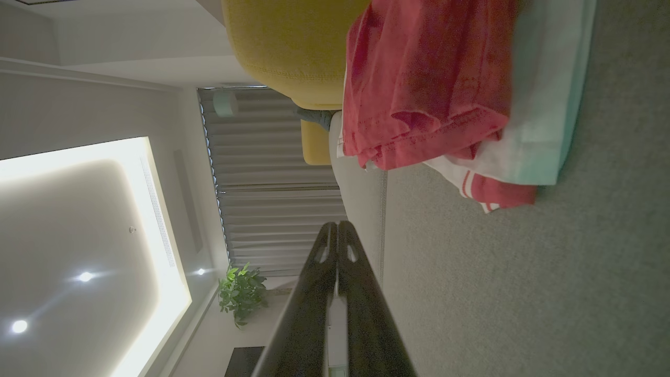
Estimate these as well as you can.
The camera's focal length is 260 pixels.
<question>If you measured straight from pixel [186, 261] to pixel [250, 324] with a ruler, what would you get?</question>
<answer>128 cm</answer>
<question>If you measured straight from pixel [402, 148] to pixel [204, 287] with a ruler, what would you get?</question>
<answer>468 cm</answer>
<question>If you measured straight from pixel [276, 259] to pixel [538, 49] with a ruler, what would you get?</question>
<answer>454 cm</answer>
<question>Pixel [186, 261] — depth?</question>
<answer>363 cm</answer>
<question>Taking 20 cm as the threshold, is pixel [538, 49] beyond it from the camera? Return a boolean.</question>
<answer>false</answer>
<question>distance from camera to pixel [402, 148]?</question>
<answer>16 cm</answer>
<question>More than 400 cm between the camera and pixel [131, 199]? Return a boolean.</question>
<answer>false</answer>
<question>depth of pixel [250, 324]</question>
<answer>347 cm</answer>
